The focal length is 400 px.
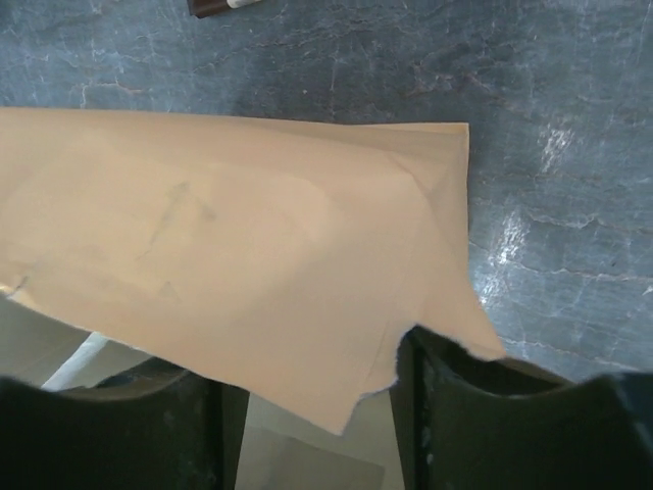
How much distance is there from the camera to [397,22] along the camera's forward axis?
0.877 ft

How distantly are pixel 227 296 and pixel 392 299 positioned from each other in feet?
0.134

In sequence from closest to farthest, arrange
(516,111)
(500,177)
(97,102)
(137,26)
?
(516,111) < (500,177) < (137,26) < (97,102)

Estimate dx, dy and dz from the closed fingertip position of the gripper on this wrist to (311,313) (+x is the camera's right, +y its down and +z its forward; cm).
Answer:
(-0.1, -0.5, -5.4)

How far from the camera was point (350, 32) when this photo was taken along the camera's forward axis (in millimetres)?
281

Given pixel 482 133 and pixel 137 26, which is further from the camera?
pixel 137 26

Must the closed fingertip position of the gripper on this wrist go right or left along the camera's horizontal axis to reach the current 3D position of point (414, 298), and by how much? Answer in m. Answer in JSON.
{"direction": "right", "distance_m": 0.025}

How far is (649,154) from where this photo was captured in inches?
9.54

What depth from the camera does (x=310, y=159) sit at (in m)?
0.117

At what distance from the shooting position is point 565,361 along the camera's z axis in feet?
1.032

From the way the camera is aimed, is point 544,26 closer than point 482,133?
Yes

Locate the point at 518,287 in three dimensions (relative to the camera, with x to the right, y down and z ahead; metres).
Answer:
(0.150, 0.032, 0.306)

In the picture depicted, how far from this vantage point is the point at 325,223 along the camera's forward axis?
10.5cm

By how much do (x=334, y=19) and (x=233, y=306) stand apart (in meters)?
0.258

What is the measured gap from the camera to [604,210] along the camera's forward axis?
0.263m

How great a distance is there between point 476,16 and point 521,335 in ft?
0.776

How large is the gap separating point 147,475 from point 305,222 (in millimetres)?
64

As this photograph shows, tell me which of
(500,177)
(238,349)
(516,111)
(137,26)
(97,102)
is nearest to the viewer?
(238,349)

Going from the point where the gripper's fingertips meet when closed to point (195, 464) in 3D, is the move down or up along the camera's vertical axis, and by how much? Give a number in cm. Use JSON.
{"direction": "down", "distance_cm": 2.3}

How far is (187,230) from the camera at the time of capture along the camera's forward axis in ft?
0.347

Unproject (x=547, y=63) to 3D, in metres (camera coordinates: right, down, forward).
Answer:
(0.138, -0.112, 0.244)

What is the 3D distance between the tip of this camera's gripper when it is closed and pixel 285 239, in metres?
0.052

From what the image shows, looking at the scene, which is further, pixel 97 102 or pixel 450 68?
pixel 97 102

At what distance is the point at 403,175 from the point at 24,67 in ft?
1.605

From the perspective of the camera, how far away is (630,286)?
275 millimetres

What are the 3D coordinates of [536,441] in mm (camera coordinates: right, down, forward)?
(27, 25, 51)
